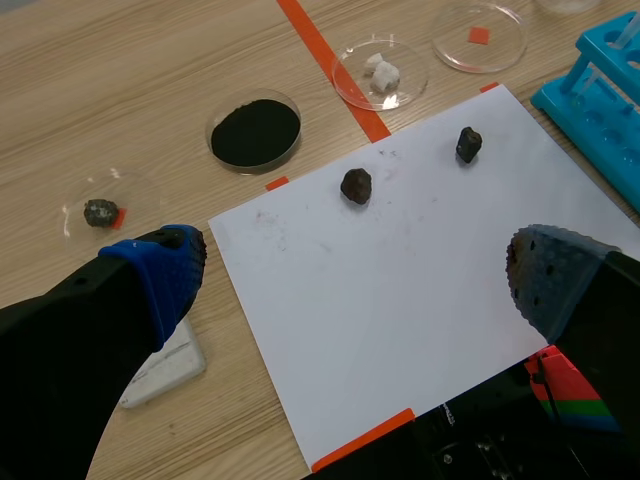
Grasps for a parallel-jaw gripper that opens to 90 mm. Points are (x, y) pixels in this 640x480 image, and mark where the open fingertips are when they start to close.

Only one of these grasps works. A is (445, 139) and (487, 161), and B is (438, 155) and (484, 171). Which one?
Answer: A

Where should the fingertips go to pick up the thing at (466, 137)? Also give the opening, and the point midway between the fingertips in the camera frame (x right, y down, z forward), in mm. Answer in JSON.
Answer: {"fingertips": [[443, 142], [489, 157]], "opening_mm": 40, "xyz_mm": [122, -83, 335]}

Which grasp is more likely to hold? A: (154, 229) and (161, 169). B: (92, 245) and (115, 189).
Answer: B

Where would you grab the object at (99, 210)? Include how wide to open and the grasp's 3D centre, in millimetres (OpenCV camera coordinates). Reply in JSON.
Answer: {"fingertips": [[84, 238], [125, 196]], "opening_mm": 49, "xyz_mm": [-190, -26, 340]}

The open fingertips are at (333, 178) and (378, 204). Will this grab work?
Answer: Yes

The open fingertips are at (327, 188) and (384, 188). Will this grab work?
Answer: Yes

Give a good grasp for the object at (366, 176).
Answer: [[315, 192], [397, 188]]

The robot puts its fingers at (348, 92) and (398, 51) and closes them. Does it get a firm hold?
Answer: Yes

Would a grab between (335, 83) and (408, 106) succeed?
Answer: No

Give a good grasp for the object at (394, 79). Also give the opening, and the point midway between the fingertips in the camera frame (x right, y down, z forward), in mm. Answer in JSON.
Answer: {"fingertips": [[351, 57], [411, 96]], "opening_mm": 78, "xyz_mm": [54, -164, 377]}

